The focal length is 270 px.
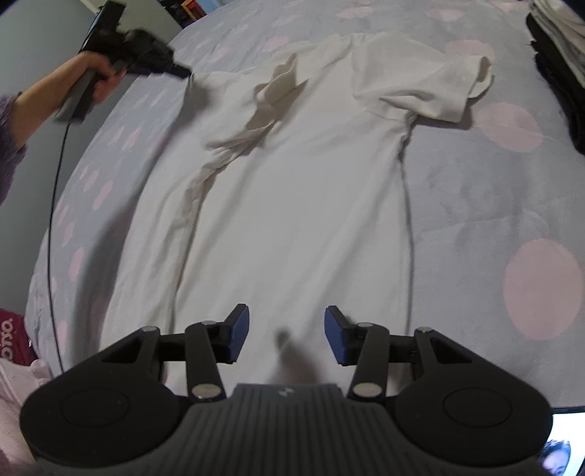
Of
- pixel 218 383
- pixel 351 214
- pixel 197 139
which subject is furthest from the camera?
pixel 197 139

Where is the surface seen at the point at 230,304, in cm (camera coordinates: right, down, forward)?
(-4.9, 4.6, 22.2)

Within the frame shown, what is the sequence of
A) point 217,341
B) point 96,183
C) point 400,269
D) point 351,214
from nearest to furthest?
1. point 217,341
2. point 400,269
3. point 351,214
4. point 96,183

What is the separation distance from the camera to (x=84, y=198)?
540 millimetres

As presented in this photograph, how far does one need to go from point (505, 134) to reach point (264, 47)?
0.443 metres

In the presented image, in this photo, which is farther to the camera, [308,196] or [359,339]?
[308,196]

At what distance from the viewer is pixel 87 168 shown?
0.654m

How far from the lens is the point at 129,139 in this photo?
0.527 metres

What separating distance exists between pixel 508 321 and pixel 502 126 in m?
0.168

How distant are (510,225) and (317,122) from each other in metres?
0.207

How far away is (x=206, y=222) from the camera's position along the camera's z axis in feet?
0.894

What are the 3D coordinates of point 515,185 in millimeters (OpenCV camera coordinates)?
(172, -48, 152)

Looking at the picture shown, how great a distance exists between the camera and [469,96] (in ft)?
0.634

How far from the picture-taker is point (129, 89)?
89.4 centimetres

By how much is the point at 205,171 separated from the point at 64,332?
1.337 feet

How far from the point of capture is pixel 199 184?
29.7 cm

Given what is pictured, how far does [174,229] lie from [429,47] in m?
0.366

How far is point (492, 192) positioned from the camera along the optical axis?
6.29 inches

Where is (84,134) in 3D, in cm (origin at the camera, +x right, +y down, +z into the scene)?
(-137.5, -76.8, 134.3)

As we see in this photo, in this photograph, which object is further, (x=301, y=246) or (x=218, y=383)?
(x=301, y=246)

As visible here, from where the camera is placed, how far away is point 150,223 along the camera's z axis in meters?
0.323

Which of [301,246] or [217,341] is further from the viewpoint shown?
[301,246]

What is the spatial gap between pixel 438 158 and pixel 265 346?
200 mm
